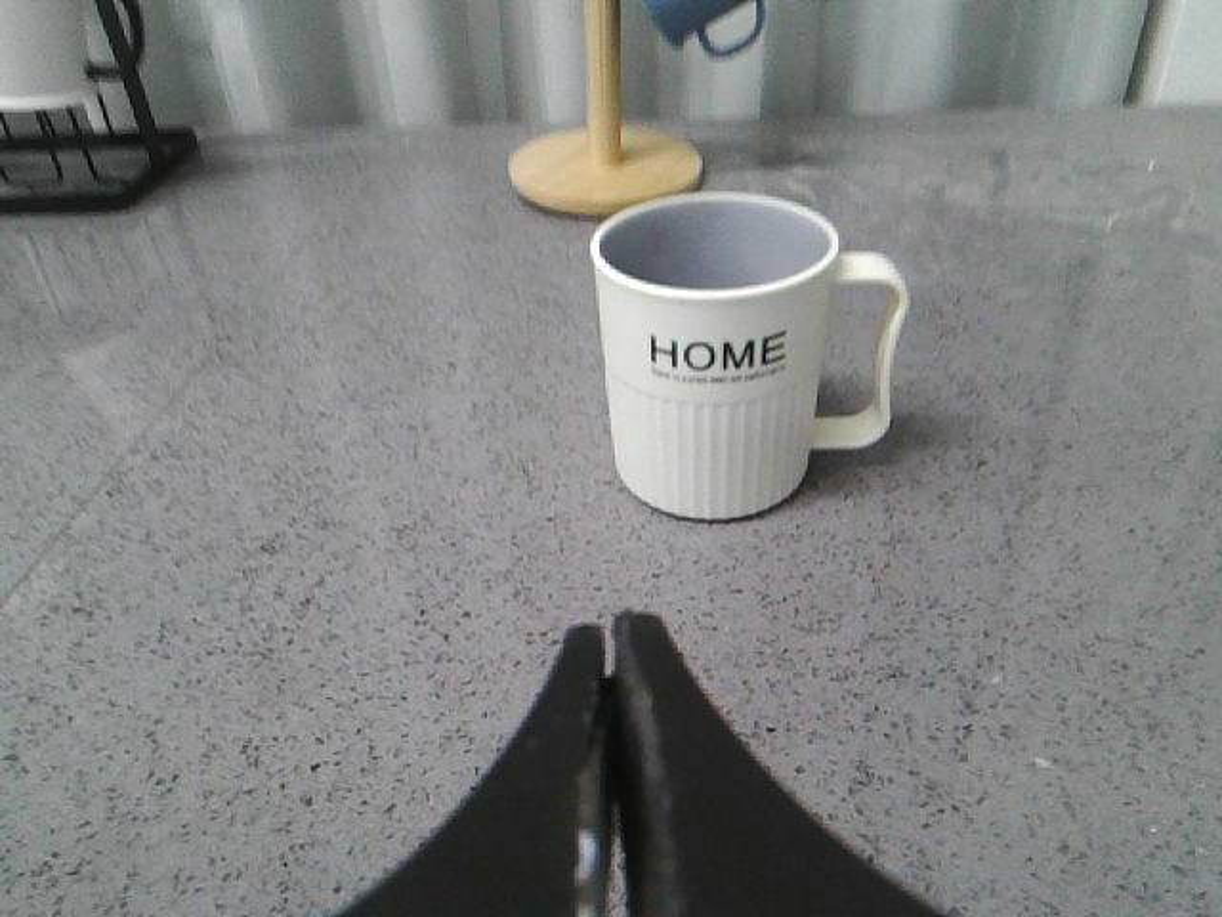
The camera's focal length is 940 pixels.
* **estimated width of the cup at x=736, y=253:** 104 mm
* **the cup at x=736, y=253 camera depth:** 358 mm
